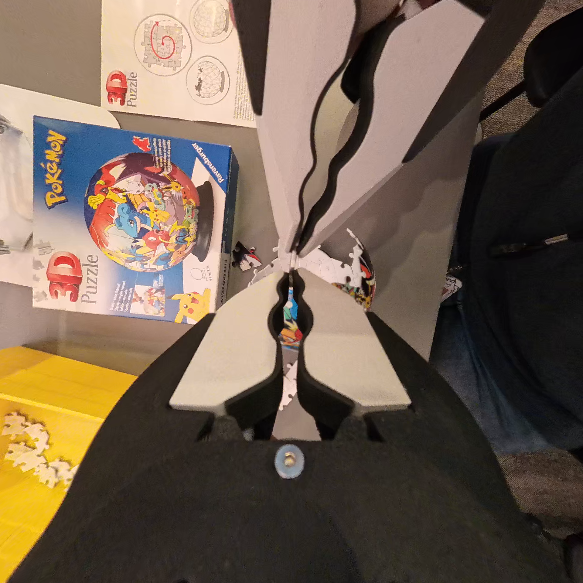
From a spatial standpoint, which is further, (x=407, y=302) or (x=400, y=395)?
(x=407, y=302)

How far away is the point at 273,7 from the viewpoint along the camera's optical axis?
7.0 centimetres

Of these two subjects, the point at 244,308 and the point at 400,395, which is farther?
the point at 244,308

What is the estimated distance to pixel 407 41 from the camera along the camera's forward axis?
75 mm

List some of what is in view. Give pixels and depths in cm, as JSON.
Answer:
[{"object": "white instruction sheet", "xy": [176, 56], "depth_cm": 28.2}, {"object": "blue puzzle box", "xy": [135, 220], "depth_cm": 25.4}]

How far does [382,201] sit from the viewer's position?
0.304 metres

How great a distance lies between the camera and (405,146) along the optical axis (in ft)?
0.306

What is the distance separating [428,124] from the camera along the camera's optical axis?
89 millimetres

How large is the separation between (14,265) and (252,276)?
0.293m

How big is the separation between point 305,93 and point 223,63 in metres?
0.291

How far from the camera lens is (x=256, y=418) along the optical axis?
72mm

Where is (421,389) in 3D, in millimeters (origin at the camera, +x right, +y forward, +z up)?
(36, 67, -27)

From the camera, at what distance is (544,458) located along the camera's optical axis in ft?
3.615

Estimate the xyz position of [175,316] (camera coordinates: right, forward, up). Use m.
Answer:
(-0.126, 0.267, -0.028)

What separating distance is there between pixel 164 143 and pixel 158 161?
0.018m

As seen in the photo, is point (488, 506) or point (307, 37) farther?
point (307, 37)

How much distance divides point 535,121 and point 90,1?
0.489m

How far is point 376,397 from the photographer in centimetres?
6.5
